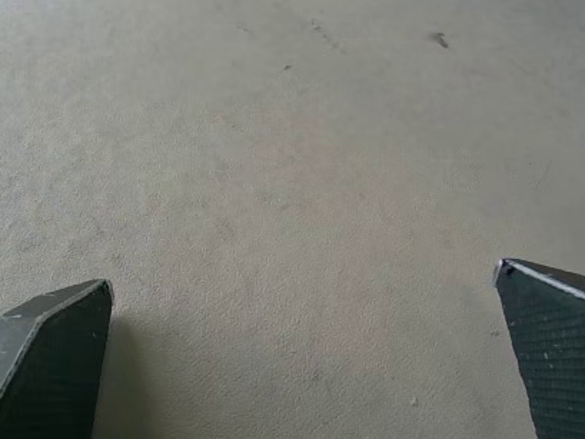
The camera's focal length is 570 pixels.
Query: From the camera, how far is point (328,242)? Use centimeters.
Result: Looks like 12.0 cm.
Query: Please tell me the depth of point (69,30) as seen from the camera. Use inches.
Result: I'd say 5.9 in.
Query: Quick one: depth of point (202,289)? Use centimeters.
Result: It's 10.8 cm away.
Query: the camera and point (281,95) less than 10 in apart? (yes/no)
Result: Yes
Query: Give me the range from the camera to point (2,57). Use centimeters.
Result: Roughly 14.0 cm.
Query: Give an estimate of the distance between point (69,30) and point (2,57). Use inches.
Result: That's roughly 0.8 in.
